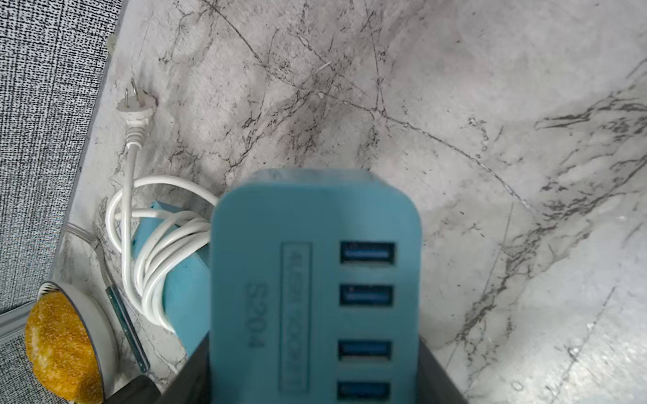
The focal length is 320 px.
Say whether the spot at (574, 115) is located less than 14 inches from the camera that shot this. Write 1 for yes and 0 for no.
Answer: 1
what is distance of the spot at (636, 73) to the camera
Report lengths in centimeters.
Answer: Depth: 13.9 centimeters.
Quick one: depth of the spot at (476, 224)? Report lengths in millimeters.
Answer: Roughly 189 millimeters.
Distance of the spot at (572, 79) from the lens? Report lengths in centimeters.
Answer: The camera is 15.0 centimeters from the spot at (572, 79).
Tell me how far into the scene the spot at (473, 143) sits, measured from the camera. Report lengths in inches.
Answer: Roughly 7.0 inches from the viewpoint.
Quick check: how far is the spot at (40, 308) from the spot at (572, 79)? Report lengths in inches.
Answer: Around 25.2 inches.
